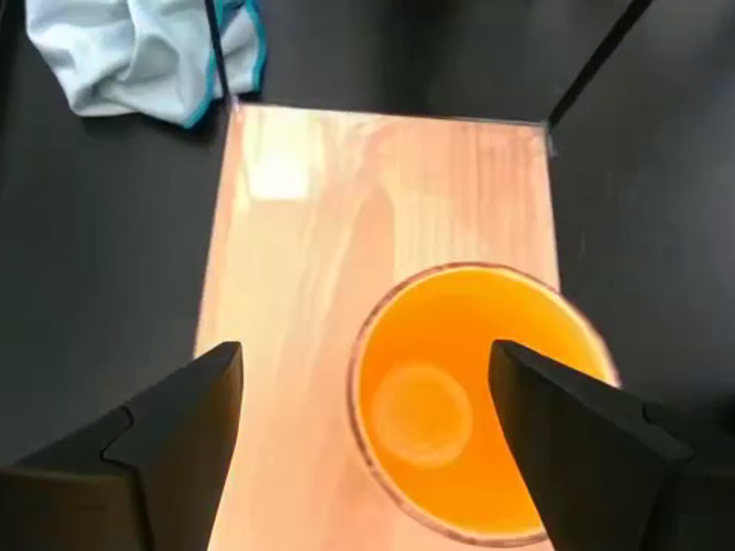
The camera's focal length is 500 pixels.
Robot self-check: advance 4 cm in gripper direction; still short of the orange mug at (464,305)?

yes

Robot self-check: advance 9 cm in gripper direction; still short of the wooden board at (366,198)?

yes

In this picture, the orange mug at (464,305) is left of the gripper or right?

right

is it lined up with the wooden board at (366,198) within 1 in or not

yes

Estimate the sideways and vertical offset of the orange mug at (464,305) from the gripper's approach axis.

4.5 cm right, then 2.0 cm down

